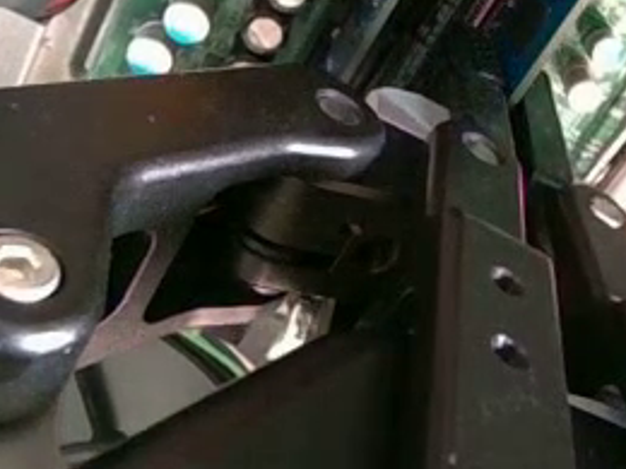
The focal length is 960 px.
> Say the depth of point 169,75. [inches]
4.3 in
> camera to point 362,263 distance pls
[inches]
4.5 in
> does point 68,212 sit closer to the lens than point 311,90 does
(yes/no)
yes
